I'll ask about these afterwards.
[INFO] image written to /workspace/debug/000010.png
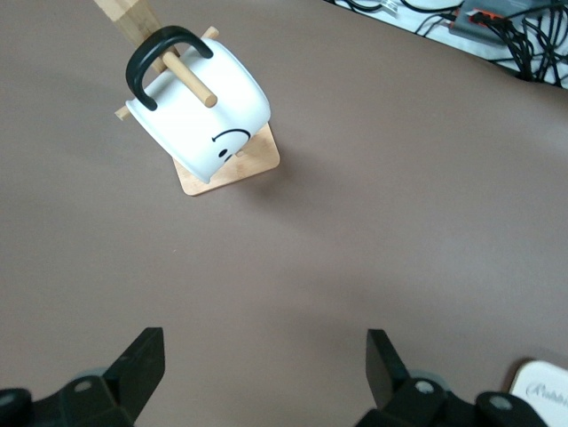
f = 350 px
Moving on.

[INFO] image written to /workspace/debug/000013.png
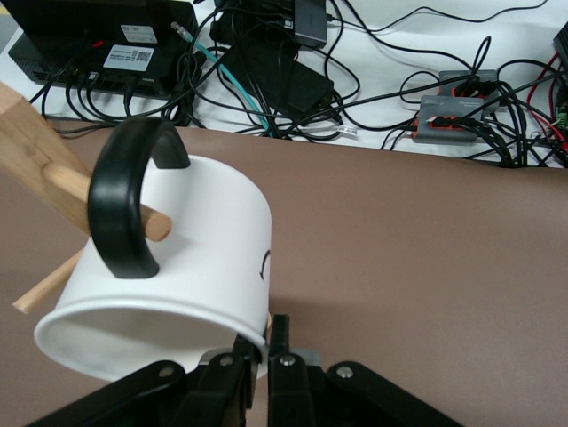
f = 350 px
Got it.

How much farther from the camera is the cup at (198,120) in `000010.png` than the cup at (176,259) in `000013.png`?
13.7 centimetres
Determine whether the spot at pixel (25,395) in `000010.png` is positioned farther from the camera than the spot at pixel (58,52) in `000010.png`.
No
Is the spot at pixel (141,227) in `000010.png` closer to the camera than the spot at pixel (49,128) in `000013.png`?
No
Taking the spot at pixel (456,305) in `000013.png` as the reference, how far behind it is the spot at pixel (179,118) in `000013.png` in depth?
12.0 centimetres
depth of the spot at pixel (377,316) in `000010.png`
54.7 centimetres
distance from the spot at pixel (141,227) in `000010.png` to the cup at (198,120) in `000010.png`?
34.4 centimetres
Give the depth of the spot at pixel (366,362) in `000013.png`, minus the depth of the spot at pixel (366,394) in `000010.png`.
-14.0 centimetres
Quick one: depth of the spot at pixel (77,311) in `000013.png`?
12.1 centimetres
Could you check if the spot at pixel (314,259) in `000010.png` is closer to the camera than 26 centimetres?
No
